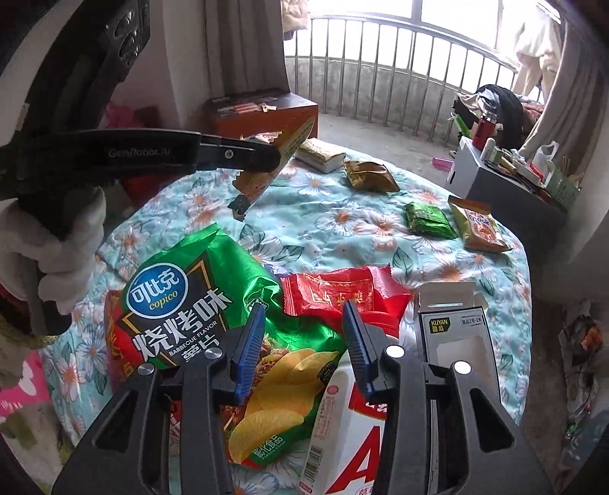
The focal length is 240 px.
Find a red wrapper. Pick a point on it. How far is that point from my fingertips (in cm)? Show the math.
Where the fingertips would meet: pixel (304, 316), depth ≈ 12.9 cm
Red wrapper: pixel (311, 294), depth ≈ 19.4 cm
Ahead = object depth - fingertip depth = 19.4 - 12.9 = 6.5 cm
Right of the fingertips ≈ 0.7 cm
Down from the fingertips ≈ 0.0 cm
Distance = √(ahead² + right² + down²) = √(6.5² + 0.7² + 0.0²) = 6.5 cm
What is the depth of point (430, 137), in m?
1.742
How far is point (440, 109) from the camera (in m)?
1.507
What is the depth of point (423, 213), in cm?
28.1
